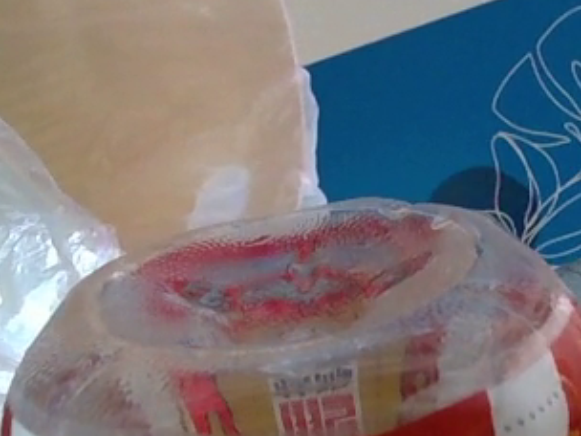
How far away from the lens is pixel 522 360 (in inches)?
2.47

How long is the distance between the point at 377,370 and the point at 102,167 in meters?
0.347

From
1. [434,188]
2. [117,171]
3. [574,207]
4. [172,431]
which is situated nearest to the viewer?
[172,431]

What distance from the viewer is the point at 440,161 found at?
742 millimetres

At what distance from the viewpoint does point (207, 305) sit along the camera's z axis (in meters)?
0.079

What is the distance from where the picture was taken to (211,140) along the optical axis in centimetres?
36.7

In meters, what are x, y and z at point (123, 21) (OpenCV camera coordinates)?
(-0.088, -0.103, 0.400)

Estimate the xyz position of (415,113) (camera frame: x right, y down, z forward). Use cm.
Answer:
(12.6, -10.5, 74.9)

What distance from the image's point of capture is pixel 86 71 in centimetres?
40.8

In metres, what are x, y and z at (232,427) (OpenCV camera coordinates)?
(-0.005, 0.017, 0.061)

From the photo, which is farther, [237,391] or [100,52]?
[100,52]

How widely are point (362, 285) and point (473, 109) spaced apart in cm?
68.2

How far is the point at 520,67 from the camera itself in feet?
2.330

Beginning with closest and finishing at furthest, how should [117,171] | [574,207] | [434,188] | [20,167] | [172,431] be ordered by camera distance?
[172,431] → [20,167] → [117,171] → [574,207] → [434,188]

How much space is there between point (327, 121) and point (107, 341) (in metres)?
0.719

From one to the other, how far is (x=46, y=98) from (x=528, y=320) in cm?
38.9

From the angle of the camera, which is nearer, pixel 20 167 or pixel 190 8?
pixel 20 167

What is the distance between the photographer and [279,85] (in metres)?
0.369

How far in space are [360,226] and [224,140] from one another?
10.91 inches

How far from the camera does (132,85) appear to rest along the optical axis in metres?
0.399

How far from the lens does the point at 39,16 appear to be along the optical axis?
410 mm

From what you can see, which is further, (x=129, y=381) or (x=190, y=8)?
(x=190, y=8)

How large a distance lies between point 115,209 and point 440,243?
11.98 inches
